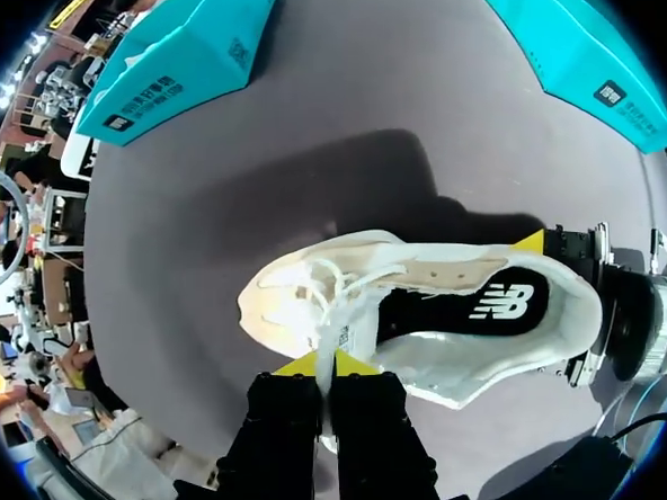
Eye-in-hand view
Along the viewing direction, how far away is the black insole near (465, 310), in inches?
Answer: That's 6.4 in.
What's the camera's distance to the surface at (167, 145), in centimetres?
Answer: That's 29.0 cm.
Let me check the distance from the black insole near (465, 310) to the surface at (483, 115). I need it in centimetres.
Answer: About 20.7 cm apart.
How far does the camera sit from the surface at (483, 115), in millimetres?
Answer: Its depth is about 192 mm.
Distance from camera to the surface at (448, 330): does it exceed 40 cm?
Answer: no
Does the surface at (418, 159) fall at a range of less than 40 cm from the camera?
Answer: yes
